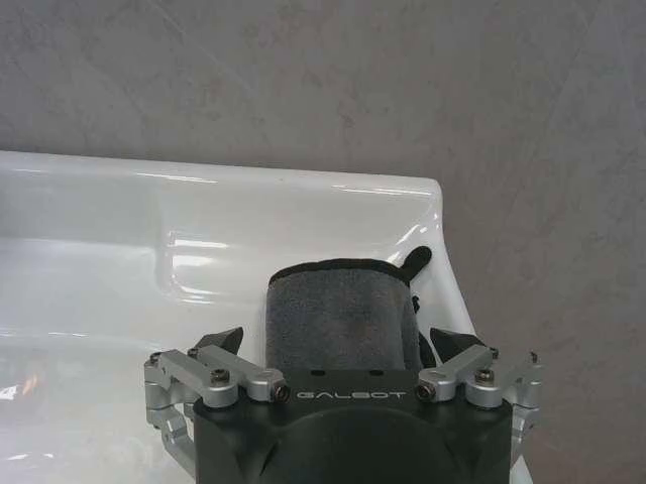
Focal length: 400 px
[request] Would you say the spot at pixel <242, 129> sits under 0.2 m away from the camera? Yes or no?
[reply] no
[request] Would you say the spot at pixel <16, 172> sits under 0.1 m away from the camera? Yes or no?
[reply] no
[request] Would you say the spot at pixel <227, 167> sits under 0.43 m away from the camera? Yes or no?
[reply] yes
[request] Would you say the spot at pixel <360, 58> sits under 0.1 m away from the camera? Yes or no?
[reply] no
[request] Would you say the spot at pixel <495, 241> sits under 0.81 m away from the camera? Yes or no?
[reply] yes
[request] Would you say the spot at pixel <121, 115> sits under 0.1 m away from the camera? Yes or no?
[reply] no
